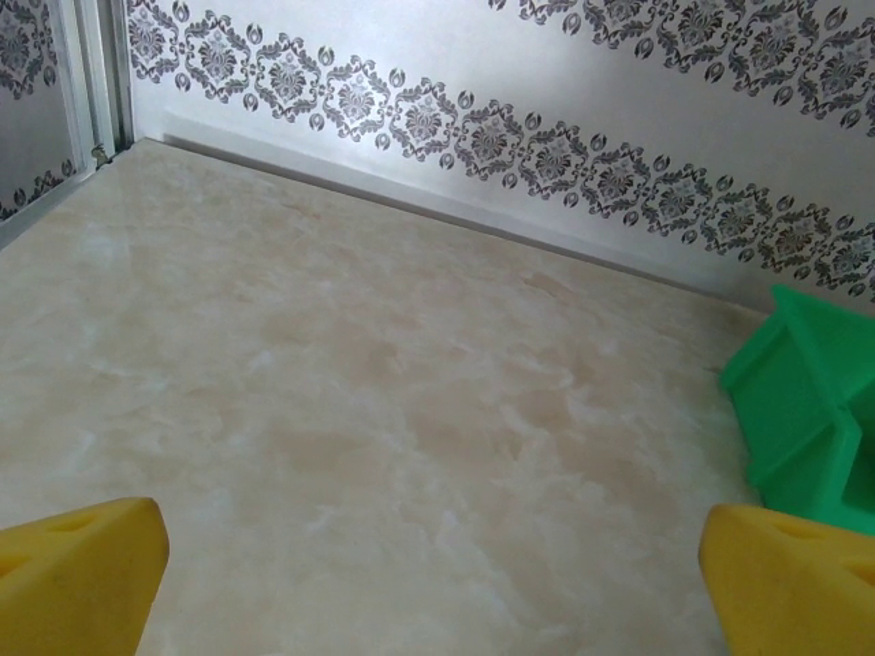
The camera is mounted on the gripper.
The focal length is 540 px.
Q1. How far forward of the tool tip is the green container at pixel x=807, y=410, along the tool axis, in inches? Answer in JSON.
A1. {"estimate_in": 7.7}

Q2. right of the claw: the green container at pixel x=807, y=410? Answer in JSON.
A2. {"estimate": true}

